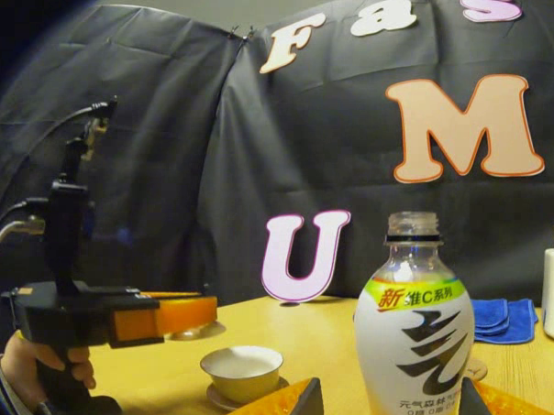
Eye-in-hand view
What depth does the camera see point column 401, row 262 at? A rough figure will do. Approximately 12 cm
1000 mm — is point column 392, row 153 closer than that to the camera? Yes
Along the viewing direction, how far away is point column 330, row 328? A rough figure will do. Approximately 51 cm
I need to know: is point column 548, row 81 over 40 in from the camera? No
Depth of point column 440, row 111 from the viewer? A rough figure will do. Approximately 63 cm
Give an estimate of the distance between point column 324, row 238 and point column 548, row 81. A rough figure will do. Approximately 78 cm
